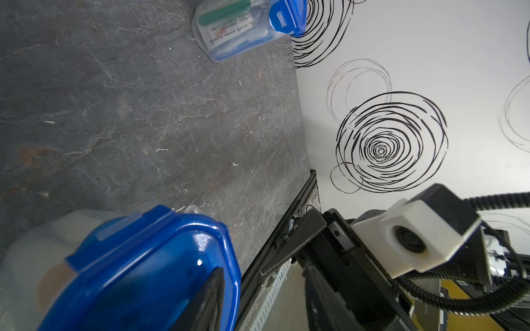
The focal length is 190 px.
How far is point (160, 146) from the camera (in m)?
0.221
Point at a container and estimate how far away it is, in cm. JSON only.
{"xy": [232, 25], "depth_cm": 23.9}
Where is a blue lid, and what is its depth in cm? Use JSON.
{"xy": [144, 261], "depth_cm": 7.0}
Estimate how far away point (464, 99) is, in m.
0.497
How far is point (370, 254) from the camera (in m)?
0.174
